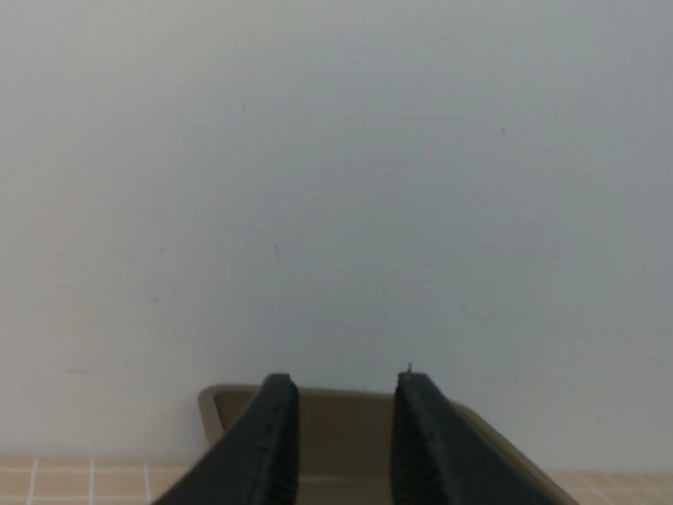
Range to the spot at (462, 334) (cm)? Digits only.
69.9
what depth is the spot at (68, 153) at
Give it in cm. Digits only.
53.8
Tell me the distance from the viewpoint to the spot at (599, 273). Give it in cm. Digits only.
72.8
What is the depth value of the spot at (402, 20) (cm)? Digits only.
58.2
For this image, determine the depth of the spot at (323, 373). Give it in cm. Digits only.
66.6
